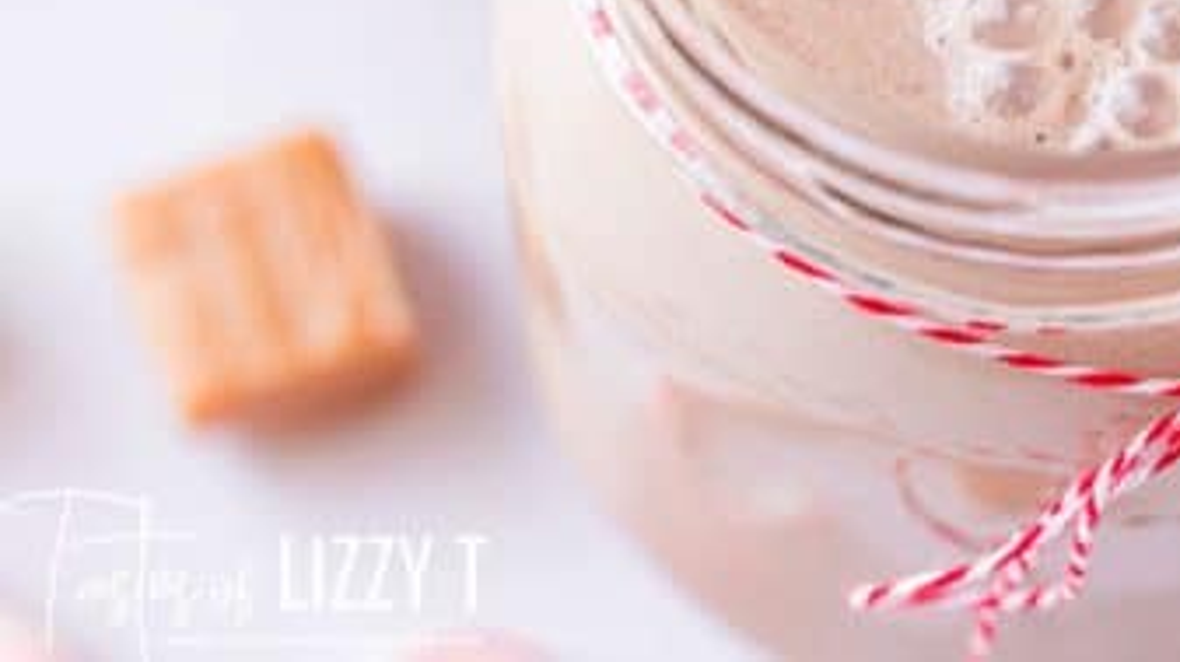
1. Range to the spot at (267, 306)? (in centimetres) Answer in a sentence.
In this image, the depth of the spot at (267, 306) is roughly 46.0 cm.
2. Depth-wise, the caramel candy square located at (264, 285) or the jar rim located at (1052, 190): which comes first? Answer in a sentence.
Between the caramel candy square located at (264, 285) and the jar rim located at (1052, 190), the one that comes first in depth is the jar rim.
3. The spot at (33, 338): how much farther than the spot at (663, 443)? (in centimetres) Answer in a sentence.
The spot at (33, 338) sits deeper in the scene than the spot at (663, 443), by 6.5 cm.
